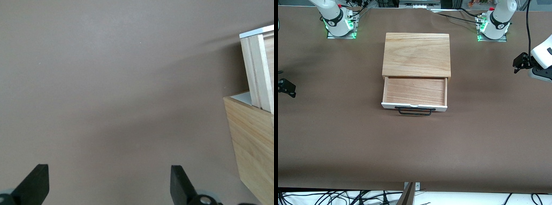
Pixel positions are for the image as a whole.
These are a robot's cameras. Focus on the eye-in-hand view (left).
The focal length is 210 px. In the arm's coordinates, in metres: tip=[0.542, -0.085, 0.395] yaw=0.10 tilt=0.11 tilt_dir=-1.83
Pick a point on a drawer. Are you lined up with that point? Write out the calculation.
Drawer: pixel (271, 68)
Spot straight below the gripper: (125, 86)
Error right in the image ≈ 0.296 m
Error up in the image ≈ 0.057 m
Image right, in the arm's axes = (cos(yaw), sin(yaw)) = (cos(0.10), sin(0.10)) = (0.995, 0.100)
Image up, in the arm's axes = (-sin(yaw), cos(yaw)) = (-0.100, 0.995)
Move = error right * image right + error up * image up = 0.296 * (0.995, 0.100) + 0.057 * (-0.100, 0.995) = (0.289, 0.086) m
Goal = tip + move = (0.542, -0.085) + (0.289, 0.086) = (0.831, 0.001) m
Distance to move = sqrt(0.289^2 + 0.086^2) = 0.302 m
Lined up (within 0.02 m)? 0.302 >= 0.02, so no
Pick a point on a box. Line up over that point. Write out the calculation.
Box: pixel (261, 143)
Spot straight below the gripper: (125, 86)
Error right in the image ≈ 0.286 m
Error up in the image ≈ -0.099 m
Image right, in the arm's axes = (cos(yaw), sin(yaw)) = (cos(0.10), sin(0.10)) = (0.995, 0.100)
Image up, in the arm's axes = (-sin(yaw), cos(yaw)) = (-0.100, 0.995)
Move = error right * image right + error up * image up = 0.286 * (0.995, 0.100) + (-0.099) * (-0.100, 0.995) = (0.294, -0.070) m
Goal = tip + move = (0.542, -0.085) + (0.294, -0.070) = (0.836, -0.155) m
Distance to move = sqrt(0.294^2 + (-0.070)^2) = 0.302 m
Already lined up (within 0.02 m)? 0.302 >= 0.02, so no
